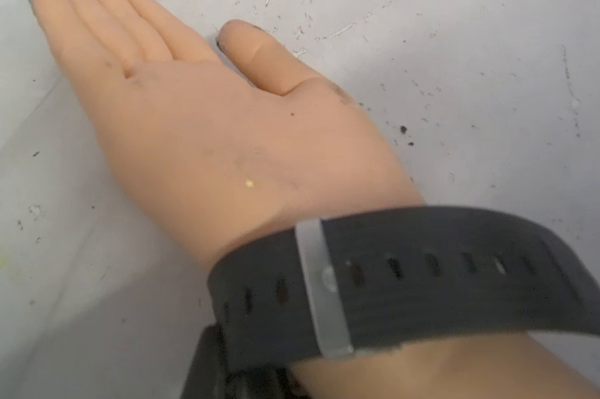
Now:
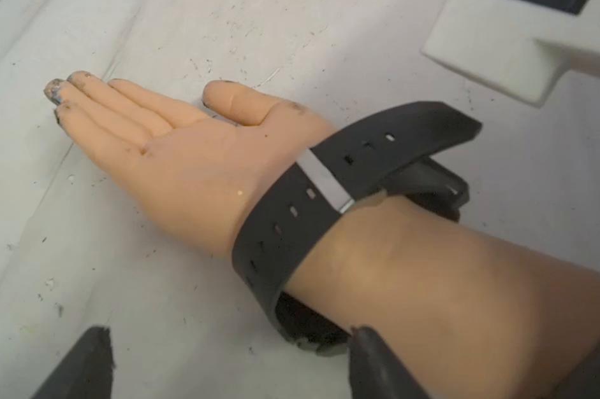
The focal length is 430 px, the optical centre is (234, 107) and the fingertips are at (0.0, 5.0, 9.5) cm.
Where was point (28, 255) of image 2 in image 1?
[12, 168]
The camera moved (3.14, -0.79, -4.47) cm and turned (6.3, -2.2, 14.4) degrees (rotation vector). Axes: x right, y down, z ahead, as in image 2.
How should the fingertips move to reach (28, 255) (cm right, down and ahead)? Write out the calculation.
Same point in image 1: (12, 168)
Lens distortion: small
Corrected for the turn = (12, 168) rotated by (-6.3, 2.2, -14.4) degrees = (54, 268)
Parallax in x = 54 - 28 = 26 px
Pixels from centre = 54 - 234 = -180 px
Depth = (focal length * move right - pixels from centre * move ahead) / parallax = (430 * 3.14 - (-180) * (-4.47)) / 26 = (1350.2 - 804.6) / 26 = 545.6 / 26 = 21.0 cm
Right of the camera ≈ -10.1 cm
Down from the camera ≈ 6.8 cm
From the fingertips = (right, down, depth) - fingertips = (-10.1, 6.8, 21.0) - (0.0, 5.0, 9.5) = (-10.1, 1.8, 11.5) cm
Between the fingers? no
